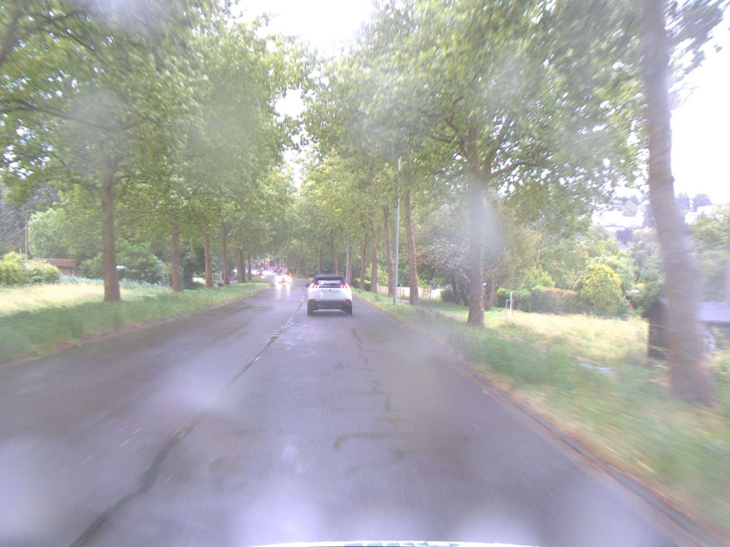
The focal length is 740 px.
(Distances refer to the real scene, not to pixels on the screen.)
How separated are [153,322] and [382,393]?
13479mm

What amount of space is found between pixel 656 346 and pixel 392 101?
12989 millimetres

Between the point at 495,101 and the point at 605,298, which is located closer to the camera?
the point at 495,101

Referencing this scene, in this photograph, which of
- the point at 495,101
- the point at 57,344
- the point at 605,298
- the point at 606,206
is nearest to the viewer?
the point at 57,344

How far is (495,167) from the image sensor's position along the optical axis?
25762 millimetres

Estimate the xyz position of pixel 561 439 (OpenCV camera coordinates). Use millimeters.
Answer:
(1935, 1560, 7273)

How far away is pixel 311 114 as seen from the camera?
29860 millimetres

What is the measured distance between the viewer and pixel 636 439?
6.54 metres

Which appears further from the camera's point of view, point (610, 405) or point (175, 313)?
point (175, 313)

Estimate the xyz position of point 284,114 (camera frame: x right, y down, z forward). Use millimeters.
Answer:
(-2970, -5556, 26952)

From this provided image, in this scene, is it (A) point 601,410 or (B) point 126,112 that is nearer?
(A) point 601,410

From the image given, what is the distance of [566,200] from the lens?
22255 mm

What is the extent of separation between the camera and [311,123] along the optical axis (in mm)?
24756

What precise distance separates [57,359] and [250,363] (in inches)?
147

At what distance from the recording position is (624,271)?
6676cm

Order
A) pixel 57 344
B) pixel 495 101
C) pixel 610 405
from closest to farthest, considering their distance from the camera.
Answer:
pixel 610 405
pixel 57 344
pixel 495 101

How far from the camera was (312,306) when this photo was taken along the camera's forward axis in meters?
27.7

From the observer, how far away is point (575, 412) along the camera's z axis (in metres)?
8.11

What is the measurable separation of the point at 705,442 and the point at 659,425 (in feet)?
2.88

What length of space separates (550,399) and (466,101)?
453 inches

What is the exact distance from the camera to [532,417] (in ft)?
27.9

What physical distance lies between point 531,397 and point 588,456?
8.67 ft

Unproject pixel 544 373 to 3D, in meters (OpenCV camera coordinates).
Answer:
(2.44, 1.29, 9.98)
